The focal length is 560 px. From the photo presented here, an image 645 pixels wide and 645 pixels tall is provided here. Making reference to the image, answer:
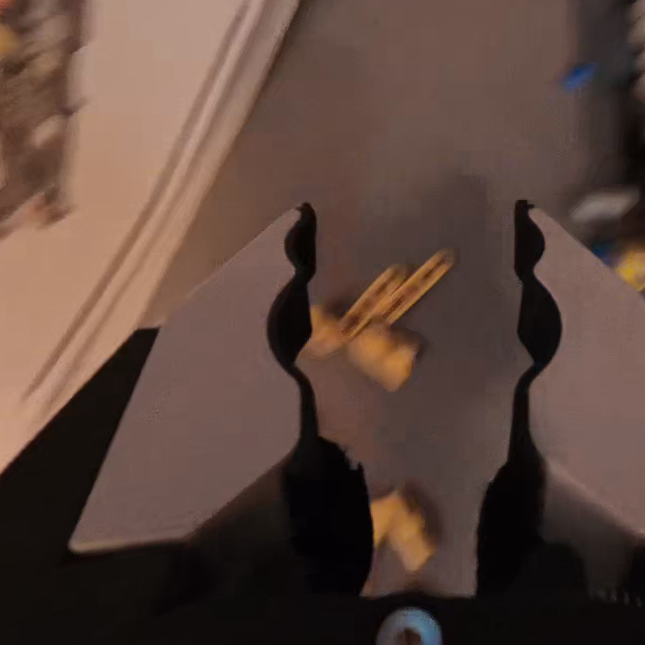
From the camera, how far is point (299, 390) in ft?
0.274

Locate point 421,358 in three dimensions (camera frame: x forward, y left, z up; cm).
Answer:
(19.9, -3.7, -1.2)

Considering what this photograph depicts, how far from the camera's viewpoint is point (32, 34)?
9.09 inches

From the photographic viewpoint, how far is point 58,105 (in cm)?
23.3

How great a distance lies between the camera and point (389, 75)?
0.198 meters

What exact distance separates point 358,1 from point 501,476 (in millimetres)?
182

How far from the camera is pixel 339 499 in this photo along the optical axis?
8.11 inches

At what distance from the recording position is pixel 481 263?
19.1cm

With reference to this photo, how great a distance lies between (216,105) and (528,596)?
0.640 feet

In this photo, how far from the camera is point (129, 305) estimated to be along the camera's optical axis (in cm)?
23.2

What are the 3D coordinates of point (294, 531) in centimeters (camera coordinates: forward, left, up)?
(8.0, 0.3, -2.7)

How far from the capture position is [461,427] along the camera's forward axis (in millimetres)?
196

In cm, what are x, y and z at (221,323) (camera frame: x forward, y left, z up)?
(9.7, 1.6, 0.1)

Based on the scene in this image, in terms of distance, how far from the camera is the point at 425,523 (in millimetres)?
202
